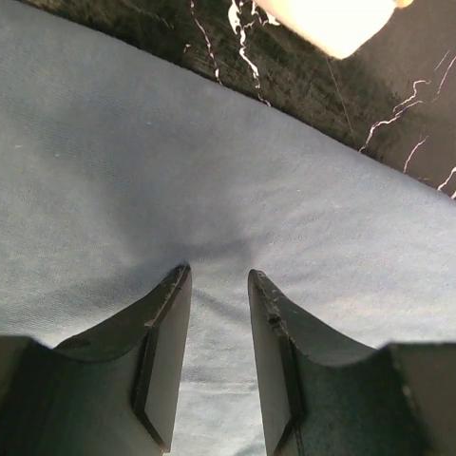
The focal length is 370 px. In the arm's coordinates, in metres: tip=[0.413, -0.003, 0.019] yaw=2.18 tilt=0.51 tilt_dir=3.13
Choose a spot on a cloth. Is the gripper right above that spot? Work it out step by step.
Cloth: at (85, 166)
Spot straight below the gripper: (212, 270)
Offset right in the picture ~ -0.044 m
Offset up in the picture ~ 0.048 m
Picture right, in the arm's axes = (cos(yaw), sin(yaw)) = (cos(2.18), sin(2.18)) = (-0.572, 0.820)
Picture up, in the arm's axes = (-sin(yaw), cos(yaw)) = (-0.820, -0.572)
Move = offset right * picture right + offset up * picture up = -0.044 * (-0.572, 0.820) + 0.048 * (-0.820, -0.572) = (-0.014, -0.064) m
Target = tip + move = (0.413, -0.003) + (-0.014, -0.064) = (0.399, -0.067) m
Distance to move = sqrt((-0.014)**2 + (-0.064)**2) = 0.066 m
Lined up (within 0.02 m)? 0.066 >= 0.02, so no
